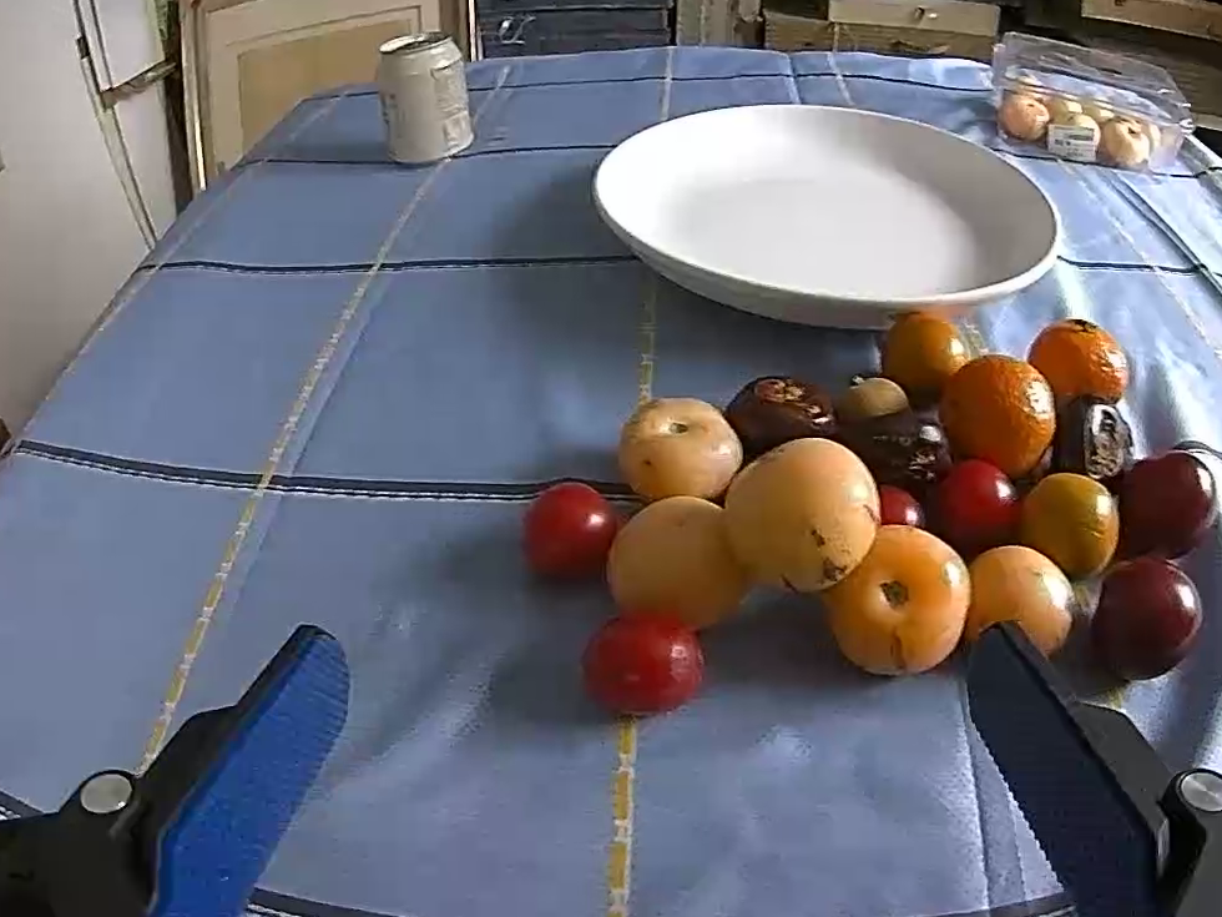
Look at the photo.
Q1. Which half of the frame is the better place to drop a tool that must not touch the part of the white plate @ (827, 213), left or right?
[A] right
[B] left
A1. B

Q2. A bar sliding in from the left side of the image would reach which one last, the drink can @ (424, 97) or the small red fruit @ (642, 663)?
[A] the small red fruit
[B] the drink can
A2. A

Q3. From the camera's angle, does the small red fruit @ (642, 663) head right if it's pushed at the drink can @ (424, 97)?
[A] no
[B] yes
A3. A

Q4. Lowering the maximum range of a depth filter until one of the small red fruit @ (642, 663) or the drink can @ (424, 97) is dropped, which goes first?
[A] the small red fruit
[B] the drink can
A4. B

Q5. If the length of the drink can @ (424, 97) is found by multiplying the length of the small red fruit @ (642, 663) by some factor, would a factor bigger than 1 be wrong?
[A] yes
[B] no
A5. B

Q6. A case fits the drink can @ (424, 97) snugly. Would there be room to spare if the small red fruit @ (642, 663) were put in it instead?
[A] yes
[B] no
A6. A

